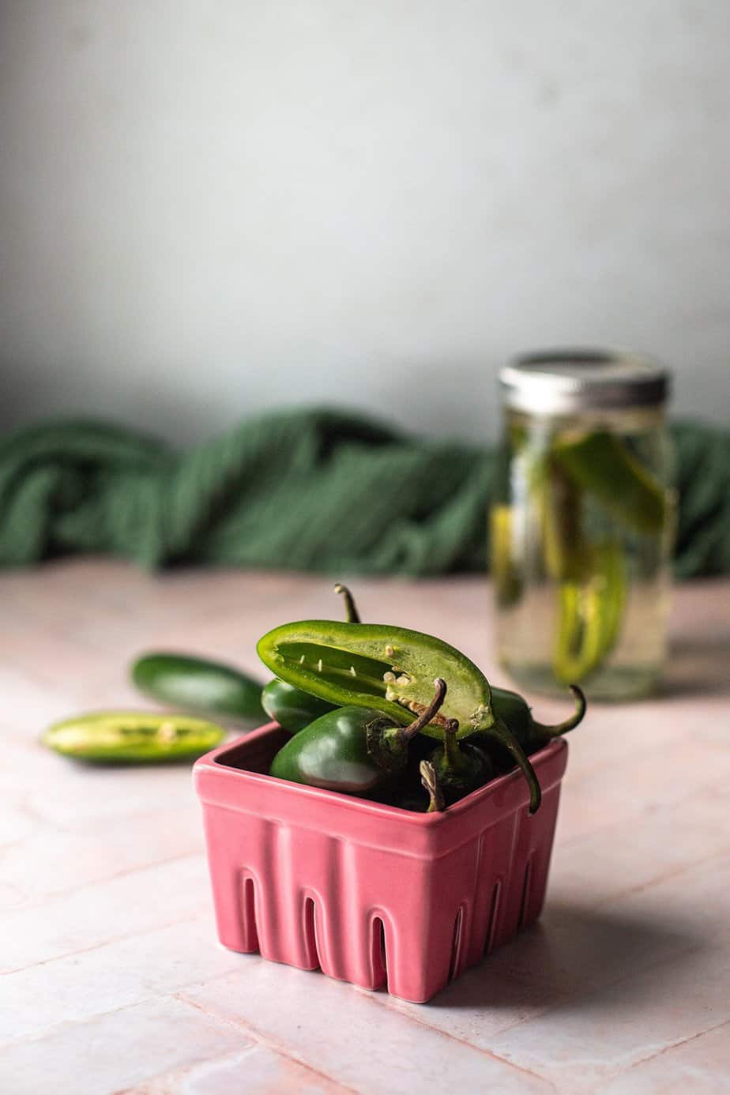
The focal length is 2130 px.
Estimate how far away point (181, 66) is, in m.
1.363
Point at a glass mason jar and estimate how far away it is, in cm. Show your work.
Location: (582, 521)
Edge pixels: (582, 351), (588, 695)
Size in pixels = sqrt((588 - 582)^2 + (695 - 351)^2) = 344 px
Actual size: about 17.6 cm
Distance from the camera = focal length * actual size / size in pixels = 2130 * 17.6 / 344 = 109.0 cm
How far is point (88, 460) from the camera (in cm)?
138.6
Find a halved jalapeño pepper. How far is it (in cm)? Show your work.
Location: (389, 677)
Edge pixels: (270, 631), (536, 775)
Size in pixels = sqrt((536 - 270)^2 + (775 - 631)^2) = 302 px
Actual size: about 10.8 cm
Distance from the camera = focal length * actual size / size in pixels = 2130 * 10.8 / 302 = 76.2 cm
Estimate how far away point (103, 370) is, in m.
1.445
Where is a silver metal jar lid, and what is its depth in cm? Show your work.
Location: (582, 381)
Edge pixels: (499, 381), (667, 379)
Size in pixels = sqrt((667 - 499)^2 + (381 - 379)^2) = 168 px
Actual size: about 8.4 cm
Distance from the camera = focal length * actual size / size in pixels = 2130 * 8.4 / 168 = 106.5 cm
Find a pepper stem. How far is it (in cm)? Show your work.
Location: (400, 736)
Edge pixels: (374, 761), (445, 682)
Size in pixels = sqrt((445 - 374)^2 + (761 - 682)^2) = 106 px
Actual size: about 3.7 cm
Distance from the camera = focal length * actual size / size in pixels = 2130 * 3.7 / 106 = 74.3 cm
